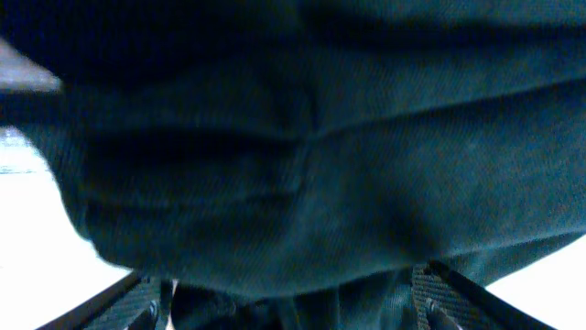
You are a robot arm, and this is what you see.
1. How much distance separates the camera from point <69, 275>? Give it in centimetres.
Depth: 9.0 centimetres.
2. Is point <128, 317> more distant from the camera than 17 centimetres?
No
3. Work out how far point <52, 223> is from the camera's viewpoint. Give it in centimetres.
Somewhere near 7.8 centimetres.
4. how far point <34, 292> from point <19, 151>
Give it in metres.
0.053 metres or so.
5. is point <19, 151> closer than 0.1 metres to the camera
Yes
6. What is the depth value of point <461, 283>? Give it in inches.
The camera is 2.8 inches from point <461, 283>.
